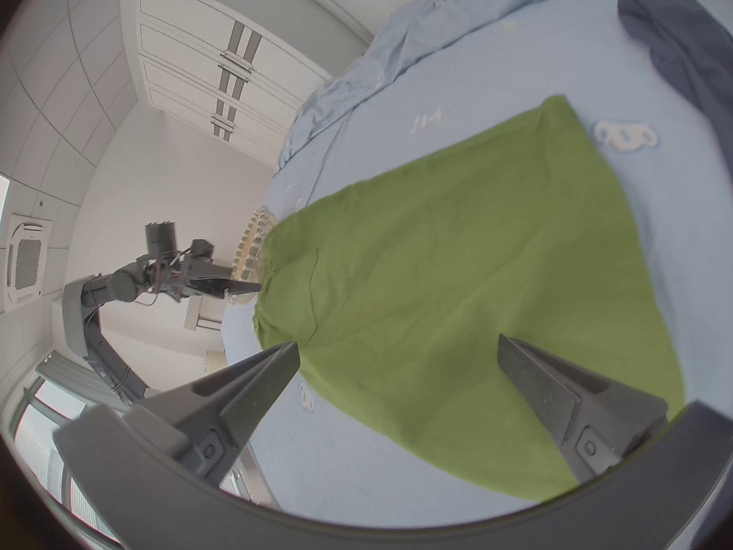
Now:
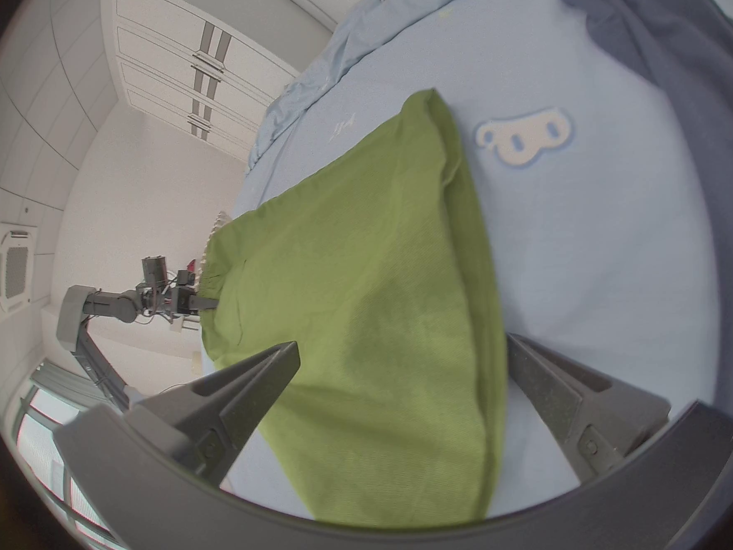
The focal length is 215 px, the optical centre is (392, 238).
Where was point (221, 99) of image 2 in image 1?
[247, 100]
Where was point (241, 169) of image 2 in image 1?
[263, 172]
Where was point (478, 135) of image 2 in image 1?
[596, 132]
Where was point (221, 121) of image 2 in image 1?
[245, 122]
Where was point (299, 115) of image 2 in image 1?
[345, 113]
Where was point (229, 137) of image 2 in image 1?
[252, 139]
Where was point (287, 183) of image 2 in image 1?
[352, 174]
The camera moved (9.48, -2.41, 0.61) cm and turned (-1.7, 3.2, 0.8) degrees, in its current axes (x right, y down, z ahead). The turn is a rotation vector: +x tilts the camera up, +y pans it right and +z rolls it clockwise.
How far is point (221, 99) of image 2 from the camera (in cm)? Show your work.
Match in image 1: (247, 100)
Lens distortion: too large to triangulate
Depth: about 113.6 cm
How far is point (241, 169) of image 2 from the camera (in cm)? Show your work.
Match in image 1: (263, 172)
Lens distortion: too large to triangulate
Depth: about 212.8 cm
